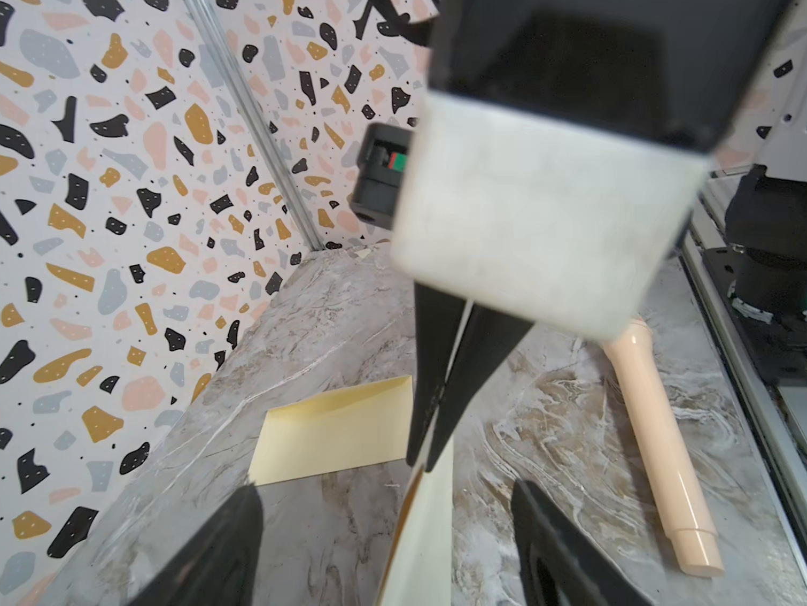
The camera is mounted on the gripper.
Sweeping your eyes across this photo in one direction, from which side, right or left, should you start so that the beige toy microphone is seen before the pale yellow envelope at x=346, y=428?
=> Right.
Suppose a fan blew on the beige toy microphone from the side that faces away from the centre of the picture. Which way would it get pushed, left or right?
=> Left.
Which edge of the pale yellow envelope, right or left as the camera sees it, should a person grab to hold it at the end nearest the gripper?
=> Right.
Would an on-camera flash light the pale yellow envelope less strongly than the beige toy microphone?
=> Yes.
